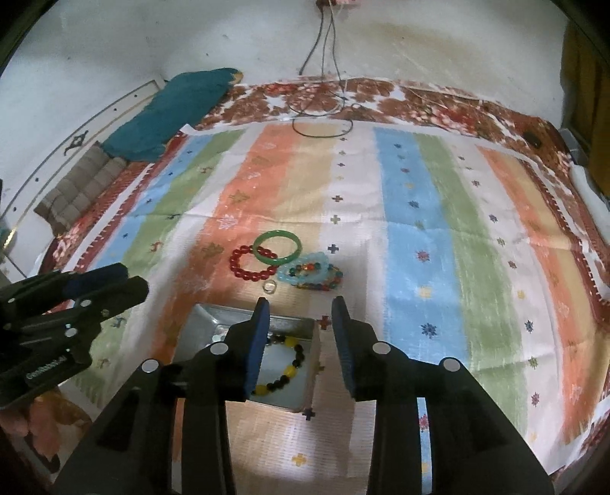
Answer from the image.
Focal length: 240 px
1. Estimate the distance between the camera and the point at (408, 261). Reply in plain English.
Depth: 317 millimeters.
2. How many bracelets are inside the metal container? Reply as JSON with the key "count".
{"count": 1}
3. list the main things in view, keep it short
Striped cloth, floral cover, metal container, bracelets, green bangle, ring, cushions, cables, gripper
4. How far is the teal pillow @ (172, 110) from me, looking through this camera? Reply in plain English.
It's roughly 671 millimeters from the lens.
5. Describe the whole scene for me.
A gripper is held over a bed covered with a striped, multicoloured cloth, with a floral cover showing around its edges. Some bangles and beaded bracelets, a ring and an open metal container lie on the cloth. Cushions rest along the left side, and cables hang down the pale wall at the back.
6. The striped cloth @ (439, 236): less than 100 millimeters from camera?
No
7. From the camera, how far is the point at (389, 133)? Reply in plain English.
Somewhere near 567 millimeters.
